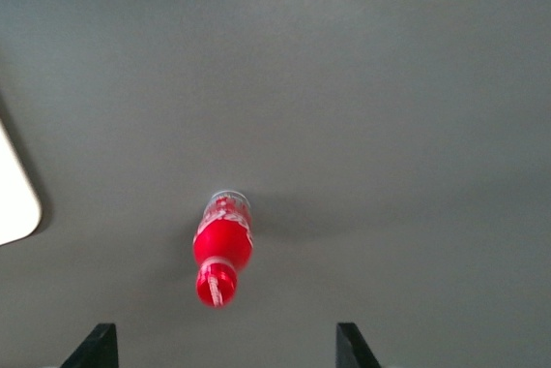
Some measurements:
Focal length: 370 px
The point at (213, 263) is 16.2 centimeters above the table.
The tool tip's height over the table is 26.7 centimeters.
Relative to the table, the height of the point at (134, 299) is 0.0 centimeters.
